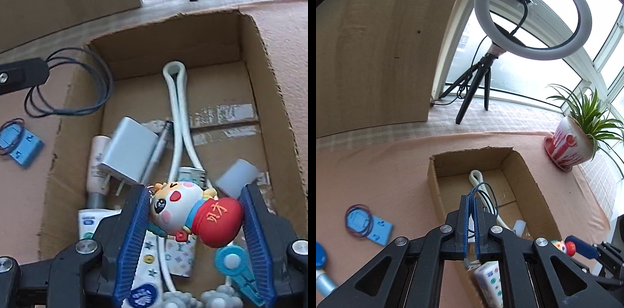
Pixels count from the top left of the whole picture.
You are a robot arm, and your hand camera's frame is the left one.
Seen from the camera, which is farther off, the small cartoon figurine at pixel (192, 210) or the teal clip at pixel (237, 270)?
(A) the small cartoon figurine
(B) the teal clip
(B)
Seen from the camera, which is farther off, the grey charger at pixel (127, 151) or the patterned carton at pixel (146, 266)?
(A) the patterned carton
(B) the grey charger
(B)
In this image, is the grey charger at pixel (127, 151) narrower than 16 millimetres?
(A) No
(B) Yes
(A)
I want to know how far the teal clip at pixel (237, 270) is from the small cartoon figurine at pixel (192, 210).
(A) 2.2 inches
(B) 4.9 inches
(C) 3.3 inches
(C)
